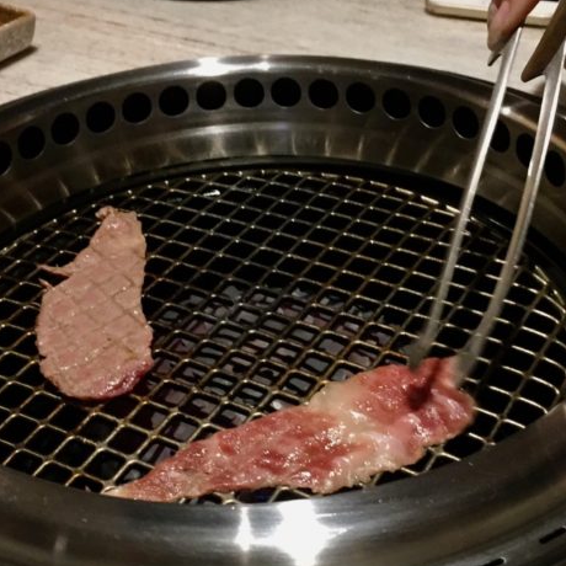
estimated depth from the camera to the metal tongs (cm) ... 53.9
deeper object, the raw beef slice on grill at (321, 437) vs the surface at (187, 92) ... surface at (187, 92)
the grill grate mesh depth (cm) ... 59.3
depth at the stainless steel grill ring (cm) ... 57.2
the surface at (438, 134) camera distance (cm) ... 65.9
